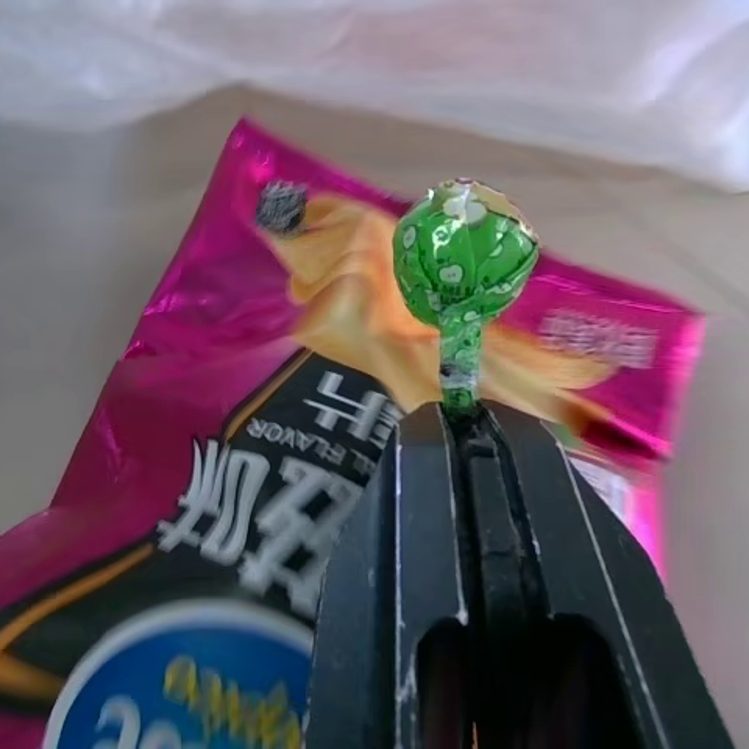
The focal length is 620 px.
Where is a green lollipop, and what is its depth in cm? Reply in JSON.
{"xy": [465, 256], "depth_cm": 8.9}
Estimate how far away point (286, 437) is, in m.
0.11
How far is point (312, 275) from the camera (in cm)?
13.2
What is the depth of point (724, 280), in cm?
15.9
